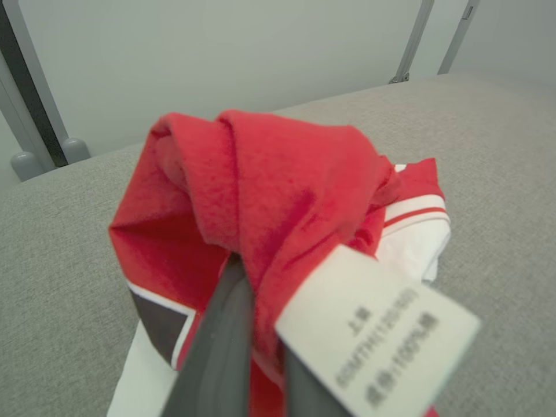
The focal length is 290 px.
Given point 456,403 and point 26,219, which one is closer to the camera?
point 456,403

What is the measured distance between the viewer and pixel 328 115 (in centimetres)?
37.2

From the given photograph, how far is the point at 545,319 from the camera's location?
6.80 inches

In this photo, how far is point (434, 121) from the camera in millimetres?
368

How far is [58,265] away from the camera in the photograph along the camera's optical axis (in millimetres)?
180

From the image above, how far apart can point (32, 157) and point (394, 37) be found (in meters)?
0.99

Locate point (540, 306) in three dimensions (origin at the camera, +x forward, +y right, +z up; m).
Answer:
(0.179, 0.169, -0.063)

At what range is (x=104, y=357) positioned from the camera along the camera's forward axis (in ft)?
0.46

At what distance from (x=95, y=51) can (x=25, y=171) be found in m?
0.24

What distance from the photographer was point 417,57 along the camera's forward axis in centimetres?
93.8

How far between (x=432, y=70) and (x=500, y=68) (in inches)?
7.84

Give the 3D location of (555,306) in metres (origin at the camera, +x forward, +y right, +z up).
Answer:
(0.180, 0.181, -0.064)

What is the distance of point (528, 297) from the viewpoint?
0.601ft

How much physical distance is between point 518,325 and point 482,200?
118mm

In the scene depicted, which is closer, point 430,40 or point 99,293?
point 99,293

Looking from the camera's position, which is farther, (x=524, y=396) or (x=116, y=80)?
(x=116, y=80)

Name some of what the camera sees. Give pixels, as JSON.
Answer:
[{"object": "white label", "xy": [377, 330]}]

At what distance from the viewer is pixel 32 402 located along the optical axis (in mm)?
127
